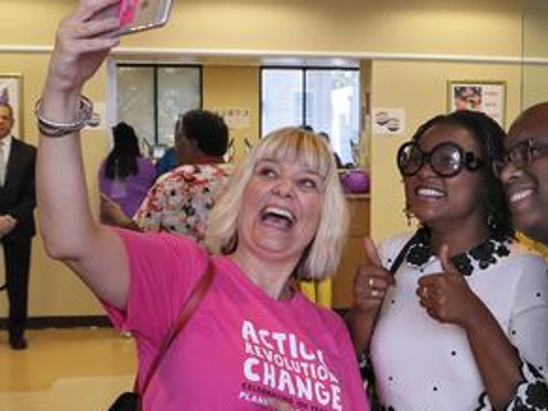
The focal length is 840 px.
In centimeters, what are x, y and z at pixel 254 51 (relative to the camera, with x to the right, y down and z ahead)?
(-17, -137, 754)

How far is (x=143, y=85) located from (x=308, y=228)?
10.2 meters

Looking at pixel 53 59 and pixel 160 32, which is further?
pixel 160 32

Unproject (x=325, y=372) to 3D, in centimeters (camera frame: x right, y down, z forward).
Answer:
(8, 27, 136)

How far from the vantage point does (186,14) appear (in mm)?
7534

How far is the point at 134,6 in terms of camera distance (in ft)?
3.66

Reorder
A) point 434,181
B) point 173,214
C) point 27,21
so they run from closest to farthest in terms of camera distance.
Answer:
point 434,181 < point 173,214 < point 27,21

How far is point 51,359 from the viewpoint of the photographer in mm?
6359

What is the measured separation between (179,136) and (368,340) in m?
2.18

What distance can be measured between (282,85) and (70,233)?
10.2 metres

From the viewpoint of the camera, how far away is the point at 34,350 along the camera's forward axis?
6.68m

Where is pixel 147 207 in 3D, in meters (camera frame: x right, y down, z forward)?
(-0.48, 0.01, 3.35)

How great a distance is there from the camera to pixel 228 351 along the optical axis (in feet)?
4.25

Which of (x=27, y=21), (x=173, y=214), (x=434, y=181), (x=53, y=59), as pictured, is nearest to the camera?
(x=53, y=59)

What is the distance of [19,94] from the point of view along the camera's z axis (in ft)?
24.6

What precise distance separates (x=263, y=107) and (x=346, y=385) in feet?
33.0

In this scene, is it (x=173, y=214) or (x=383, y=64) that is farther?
(x=383, y=64)

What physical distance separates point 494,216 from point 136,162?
4.98 metres

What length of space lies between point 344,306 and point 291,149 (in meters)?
6.28

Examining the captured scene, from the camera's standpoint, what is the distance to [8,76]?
7.48m

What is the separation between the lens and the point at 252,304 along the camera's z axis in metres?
1.36

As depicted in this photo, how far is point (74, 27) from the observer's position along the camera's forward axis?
1.14 metres
